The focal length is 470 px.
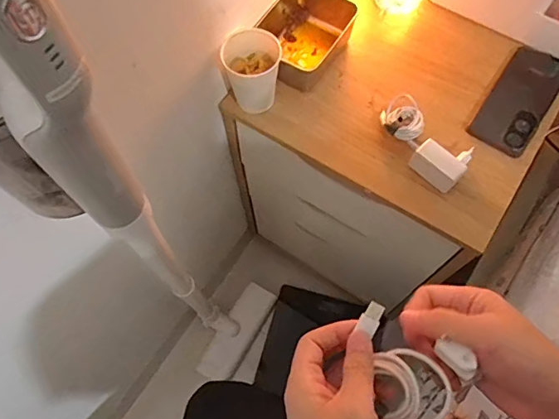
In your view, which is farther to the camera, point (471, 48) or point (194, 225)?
point (194, 225)

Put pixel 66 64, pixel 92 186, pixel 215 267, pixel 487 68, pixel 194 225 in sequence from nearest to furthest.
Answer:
pixel 66 64
pixel 92 186
pixel 487 68
pixel 194 225
pixel 215 267

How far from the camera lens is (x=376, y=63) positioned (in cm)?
68.0

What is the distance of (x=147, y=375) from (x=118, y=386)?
0.213 ft

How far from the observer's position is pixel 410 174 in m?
0.610

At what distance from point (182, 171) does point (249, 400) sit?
0.406 metres

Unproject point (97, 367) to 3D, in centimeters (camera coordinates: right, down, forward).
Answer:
(-39.5, 34.3, 100.8)

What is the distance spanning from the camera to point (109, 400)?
993 mm

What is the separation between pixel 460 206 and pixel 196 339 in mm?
701

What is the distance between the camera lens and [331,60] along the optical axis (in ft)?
2.185

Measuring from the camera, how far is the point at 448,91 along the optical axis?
659 mm

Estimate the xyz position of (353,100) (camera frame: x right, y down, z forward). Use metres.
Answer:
(0.103, -0.151, 0.657)

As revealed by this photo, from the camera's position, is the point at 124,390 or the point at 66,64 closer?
the point at 66,64

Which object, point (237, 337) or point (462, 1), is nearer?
point (462, 1)

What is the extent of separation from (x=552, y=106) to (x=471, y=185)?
173mm

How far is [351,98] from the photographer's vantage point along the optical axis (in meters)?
0.658

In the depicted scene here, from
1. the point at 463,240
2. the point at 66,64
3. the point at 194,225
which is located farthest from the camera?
the point at 194,225

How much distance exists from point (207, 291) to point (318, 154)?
0.506m

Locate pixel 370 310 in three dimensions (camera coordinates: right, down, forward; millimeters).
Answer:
(70, 78, 359)

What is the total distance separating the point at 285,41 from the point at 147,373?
0.770 metres

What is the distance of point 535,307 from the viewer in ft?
1.976

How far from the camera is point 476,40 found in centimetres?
68.7

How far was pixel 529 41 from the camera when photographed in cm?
66.4
